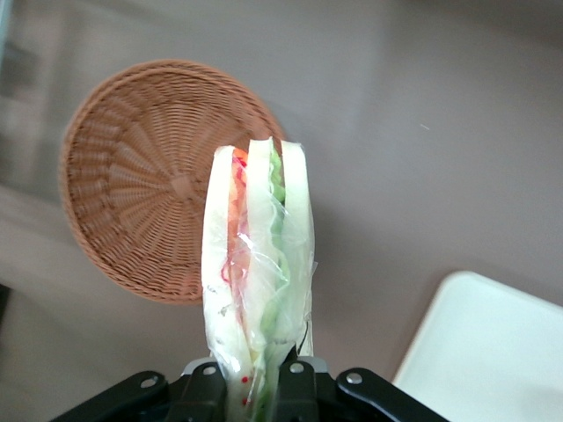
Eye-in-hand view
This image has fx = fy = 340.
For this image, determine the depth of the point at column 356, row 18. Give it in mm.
413 mm
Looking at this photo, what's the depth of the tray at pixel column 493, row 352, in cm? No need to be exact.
45 cm
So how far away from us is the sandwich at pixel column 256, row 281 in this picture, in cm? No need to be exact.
13 cm
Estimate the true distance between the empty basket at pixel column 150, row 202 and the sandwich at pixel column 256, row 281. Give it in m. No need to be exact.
0.38 m
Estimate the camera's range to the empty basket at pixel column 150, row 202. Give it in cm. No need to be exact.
46 cm
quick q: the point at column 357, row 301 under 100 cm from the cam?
yes
